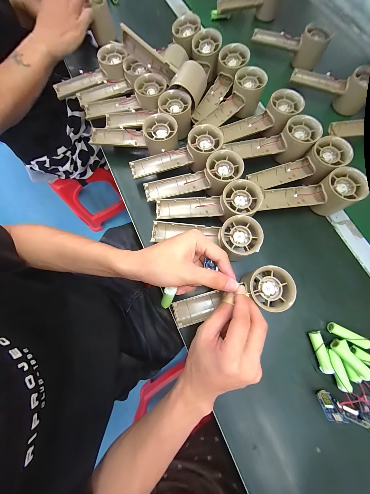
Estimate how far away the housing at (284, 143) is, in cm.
30.3
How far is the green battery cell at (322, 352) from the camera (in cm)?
24.5
